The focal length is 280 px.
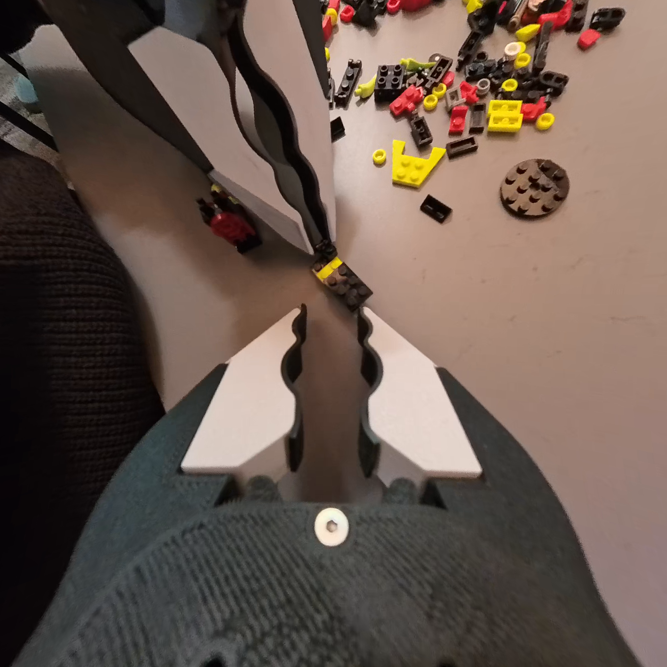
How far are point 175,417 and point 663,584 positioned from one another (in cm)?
20.9

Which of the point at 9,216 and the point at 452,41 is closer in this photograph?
the point at 9,216

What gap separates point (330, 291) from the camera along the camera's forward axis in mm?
167

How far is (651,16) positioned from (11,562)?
0.420 m

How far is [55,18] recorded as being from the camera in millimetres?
84

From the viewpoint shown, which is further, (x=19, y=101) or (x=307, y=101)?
(x=19, y=101)

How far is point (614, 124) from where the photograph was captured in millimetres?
148

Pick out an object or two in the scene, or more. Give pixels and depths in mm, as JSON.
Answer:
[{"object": "yellow round stud", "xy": [379, 157], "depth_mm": 172}, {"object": "pale table", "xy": [505, 343], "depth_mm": 145}, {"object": "yellow wedge plate", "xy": [415, 166], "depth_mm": 163}, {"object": "round black plate", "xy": [535, 187], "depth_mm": 150}, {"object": "red-and-black partial build", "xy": [229, 225], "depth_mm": 152}, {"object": "small black tile", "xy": [435, 208], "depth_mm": 162}]

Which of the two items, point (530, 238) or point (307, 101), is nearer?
point (307, 101)

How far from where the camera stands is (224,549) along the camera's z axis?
0.047m

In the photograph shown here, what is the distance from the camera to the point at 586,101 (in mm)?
152

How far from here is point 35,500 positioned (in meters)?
0.132

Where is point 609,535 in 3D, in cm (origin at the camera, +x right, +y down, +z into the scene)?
(12.5, 9.1, 12.7)

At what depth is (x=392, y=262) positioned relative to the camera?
16.2 cm

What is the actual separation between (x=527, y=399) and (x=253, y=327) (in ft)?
0.508

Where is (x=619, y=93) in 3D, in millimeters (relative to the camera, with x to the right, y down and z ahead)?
(153, -128, 150)

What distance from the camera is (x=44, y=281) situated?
0.141 meters

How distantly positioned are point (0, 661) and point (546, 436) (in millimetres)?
278
